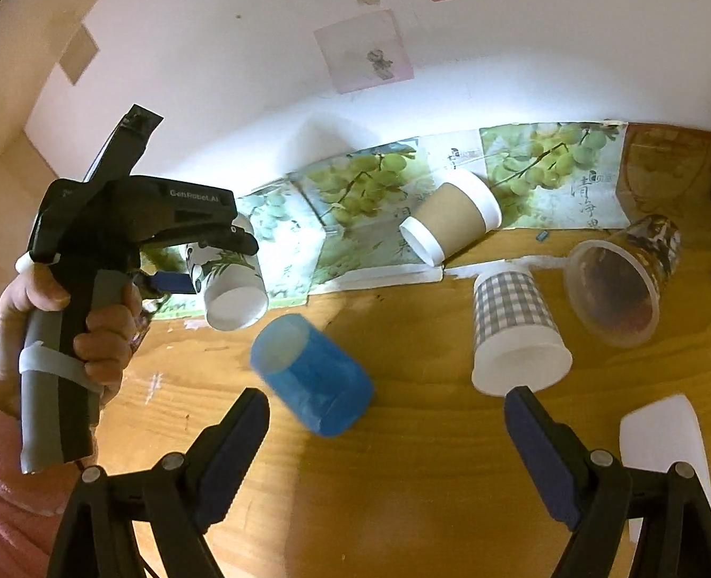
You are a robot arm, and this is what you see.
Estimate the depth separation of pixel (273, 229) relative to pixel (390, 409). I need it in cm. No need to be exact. Roughly 18 centimeters.
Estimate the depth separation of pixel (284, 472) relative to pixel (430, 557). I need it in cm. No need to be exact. Roughly 9 centimeters.
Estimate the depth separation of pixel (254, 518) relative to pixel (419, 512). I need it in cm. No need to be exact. Roughly 4 centimeters.
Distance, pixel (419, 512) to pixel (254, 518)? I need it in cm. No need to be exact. Roughly 15 centimeters.
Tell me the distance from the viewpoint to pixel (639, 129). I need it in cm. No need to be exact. Roughly 20 centimeters.
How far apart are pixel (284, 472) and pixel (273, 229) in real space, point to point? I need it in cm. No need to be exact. Roughly 31 centimeters.
